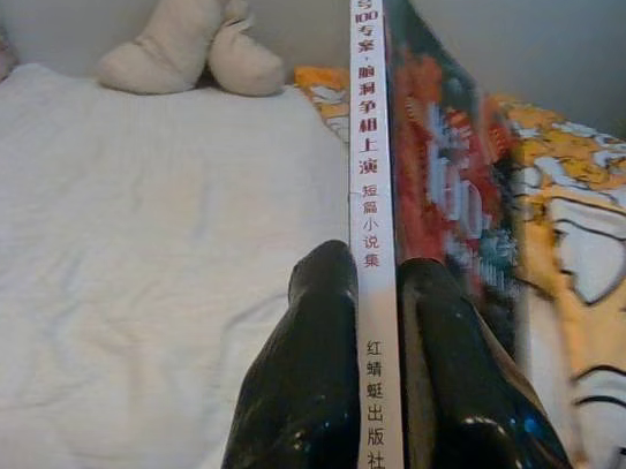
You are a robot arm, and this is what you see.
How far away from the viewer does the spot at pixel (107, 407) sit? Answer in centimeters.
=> ~39.8 centimeters
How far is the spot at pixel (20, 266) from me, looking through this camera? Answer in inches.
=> ~20.8 inches
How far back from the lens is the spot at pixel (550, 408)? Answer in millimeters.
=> ~449 millimeters
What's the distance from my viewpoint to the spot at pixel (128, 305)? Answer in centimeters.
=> ~49.3 centimeters
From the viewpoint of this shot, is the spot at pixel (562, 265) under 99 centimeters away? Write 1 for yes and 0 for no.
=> 1
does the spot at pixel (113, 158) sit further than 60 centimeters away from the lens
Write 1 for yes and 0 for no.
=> 1
